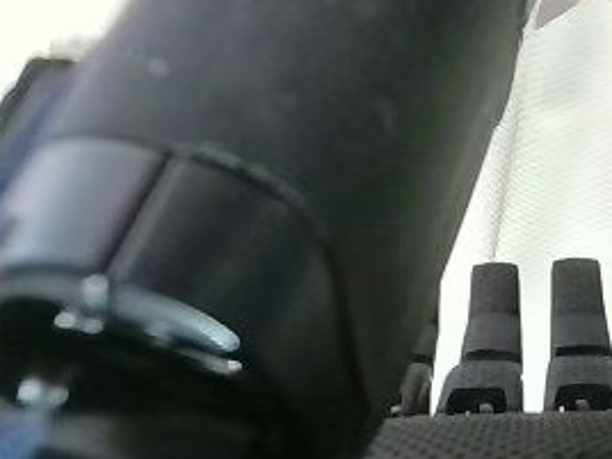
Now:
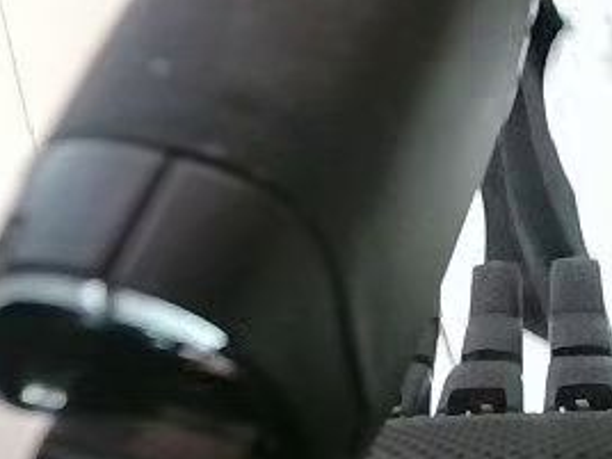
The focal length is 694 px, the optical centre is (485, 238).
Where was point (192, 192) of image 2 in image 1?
on the gripper
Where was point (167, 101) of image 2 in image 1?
on the gripper
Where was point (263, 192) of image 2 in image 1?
on the gripper
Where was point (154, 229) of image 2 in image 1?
on the gripper
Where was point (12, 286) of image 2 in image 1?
on the gripper
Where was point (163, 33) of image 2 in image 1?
on the gripper
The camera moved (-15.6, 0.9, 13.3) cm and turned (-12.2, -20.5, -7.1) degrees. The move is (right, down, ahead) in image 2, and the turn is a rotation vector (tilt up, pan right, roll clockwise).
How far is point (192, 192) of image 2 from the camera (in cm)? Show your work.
Same point in image 1: it moves with the camera, so can't triangulate
Depth ≈ 5.3 cm
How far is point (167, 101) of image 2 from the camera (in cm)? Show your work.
Same point in image 1: it moves with the camera, so can't triangulate
Depth ≈ 5.6 cm
